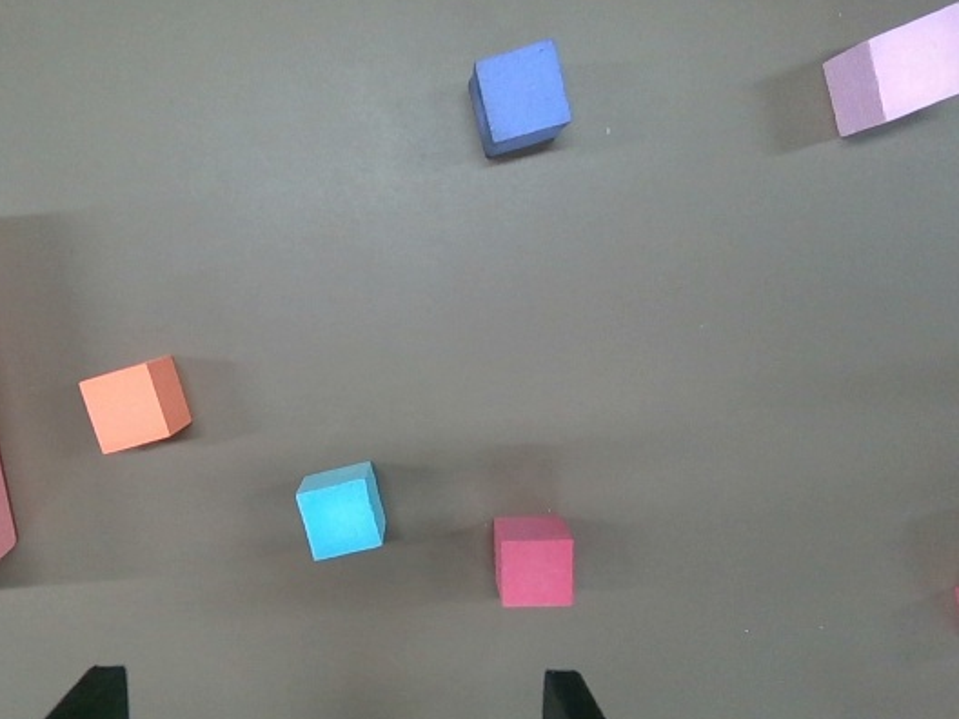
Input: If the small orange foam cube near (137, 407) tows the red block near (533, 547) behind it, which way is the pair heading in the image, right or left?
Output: Left.
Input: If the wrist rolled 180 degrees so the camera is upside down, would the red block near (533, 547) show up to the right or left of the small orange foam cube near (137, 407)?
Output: Left.
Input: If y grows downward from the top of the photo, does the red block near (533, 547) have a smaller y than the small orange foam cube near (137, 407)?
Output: No.
